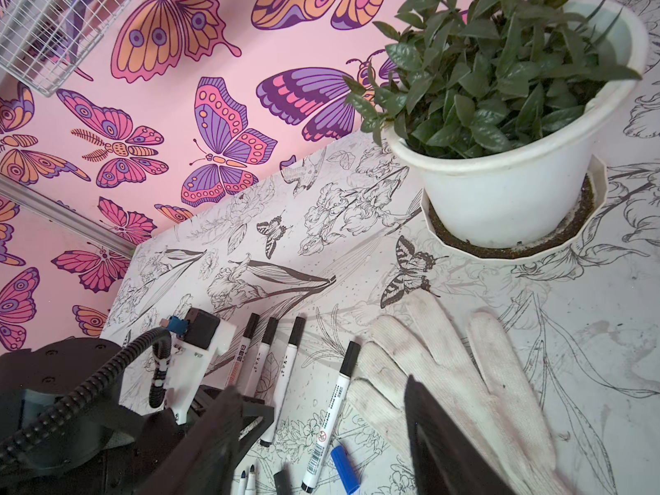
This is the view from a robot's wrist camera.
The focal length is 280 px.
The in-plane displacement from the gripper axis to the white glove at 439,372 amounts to 10.8 cm to the right and 12.9 cm down.
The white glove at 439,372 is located 20.7 cm from the end effector's fingertips.
